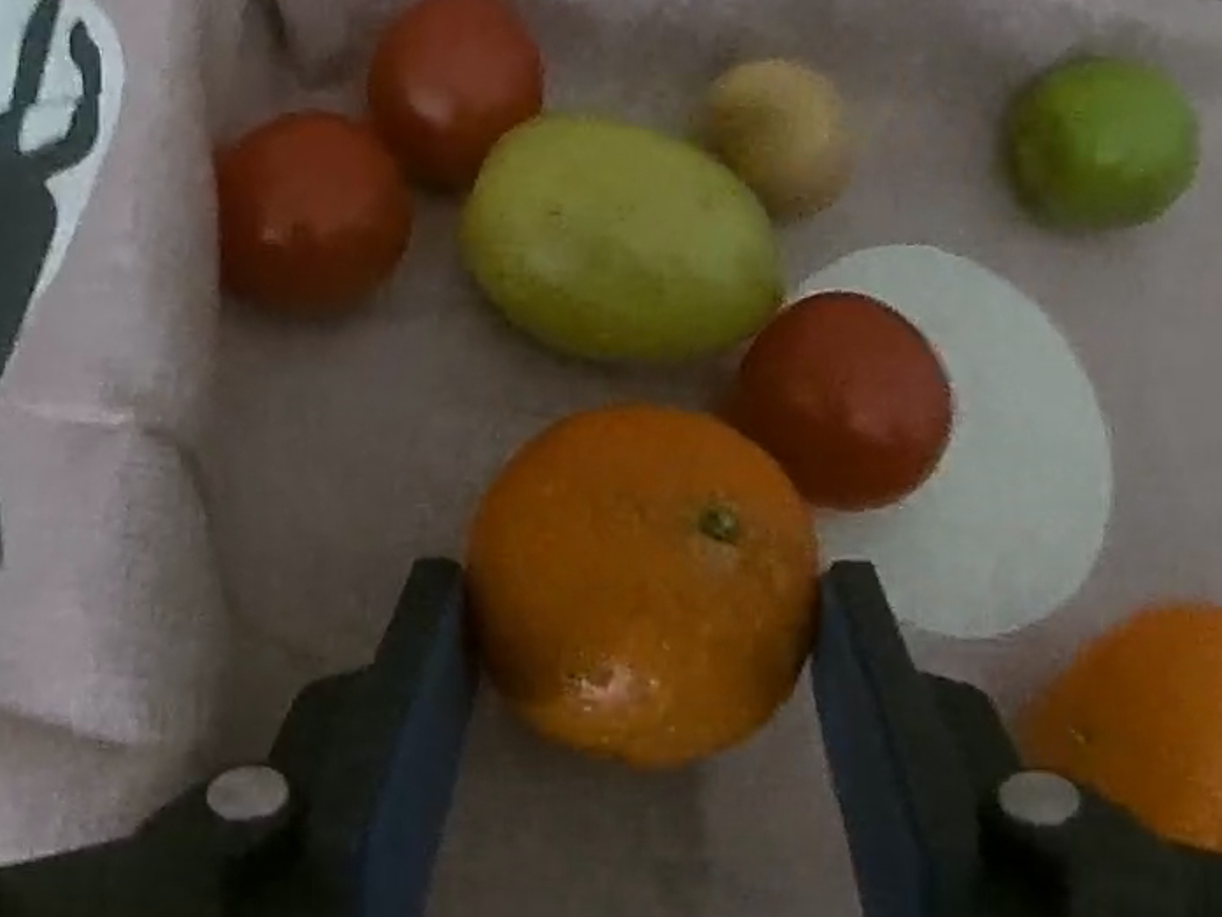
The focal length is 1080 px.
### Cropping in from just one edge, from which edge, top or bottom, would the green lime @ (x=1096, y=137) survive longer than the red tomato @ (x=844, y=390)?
bottom

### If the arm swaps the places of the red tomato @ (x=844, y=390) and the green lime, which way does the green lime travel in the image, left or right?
left

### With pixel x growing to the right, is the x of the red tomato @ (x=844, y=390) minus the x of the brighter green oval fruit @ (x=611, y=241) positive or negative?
positive

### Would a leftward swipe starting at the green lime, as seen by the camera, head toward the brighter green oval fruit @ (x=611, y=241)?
yes

